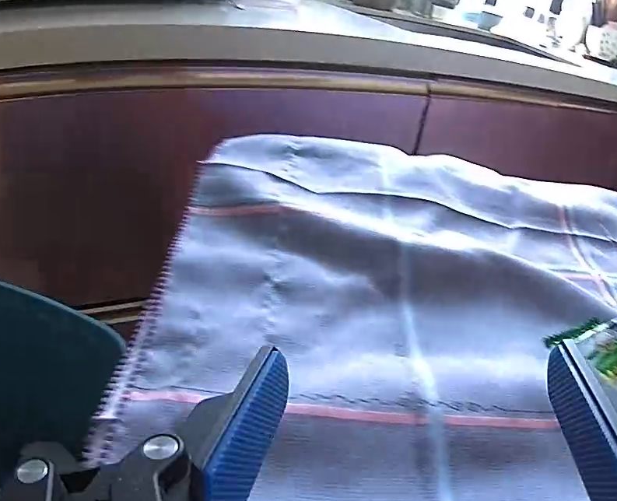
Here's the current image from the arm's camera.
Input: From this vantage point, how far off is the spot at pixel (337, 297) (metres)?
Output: It's 0.252 metres away.
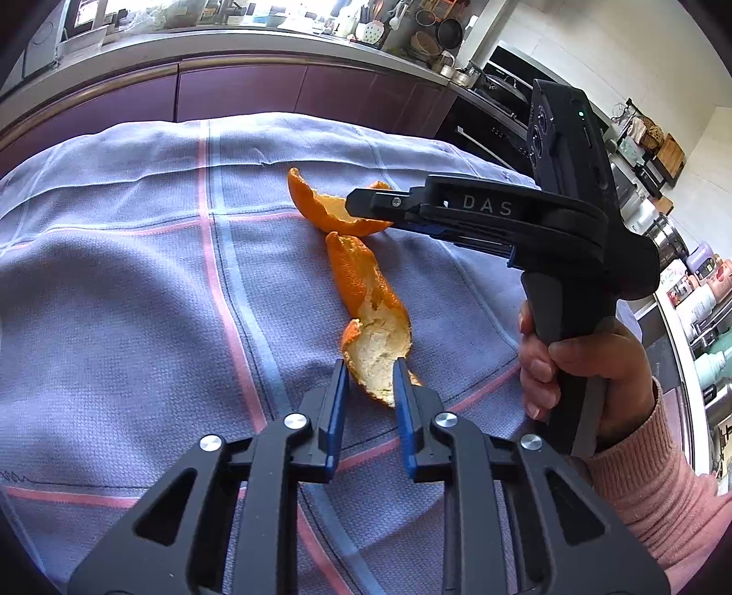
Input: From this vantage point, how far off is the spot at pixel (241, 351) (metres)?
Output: It's 0.113 metres away.
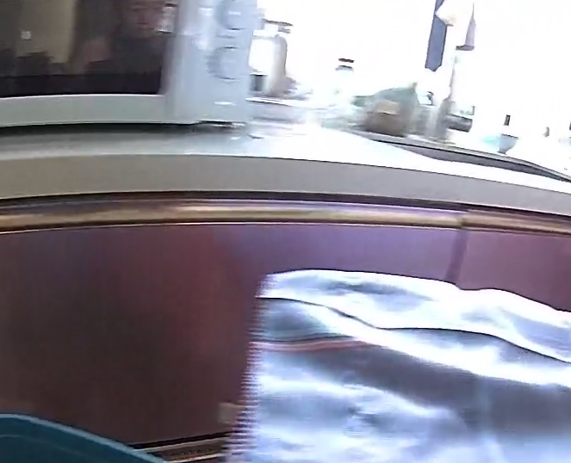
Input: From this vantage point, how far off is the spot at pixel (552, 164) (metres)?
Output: It's 1.394 metres away.
